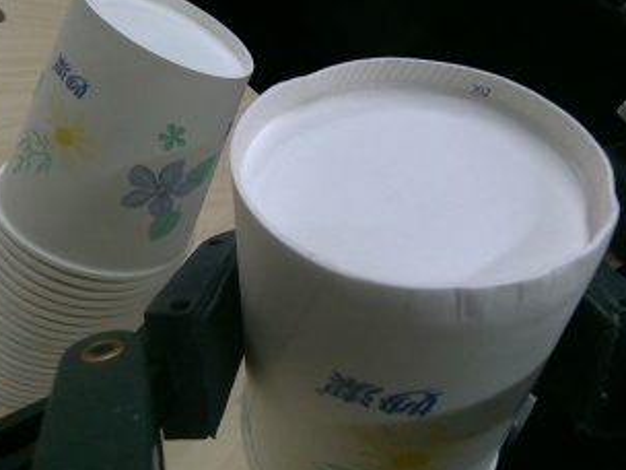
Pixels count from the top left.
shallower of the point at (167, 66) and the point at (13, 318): the point at (167, 66)
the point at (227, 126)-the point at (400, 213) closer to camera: the point at (400, 213)
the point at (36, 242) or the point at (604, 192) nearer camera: the point at (604, 192)
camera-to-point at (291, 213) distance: 6.4 cm
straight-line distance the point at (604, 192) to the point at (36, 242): 16.2 cm
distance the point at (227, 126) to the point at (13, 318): 11.0 cm
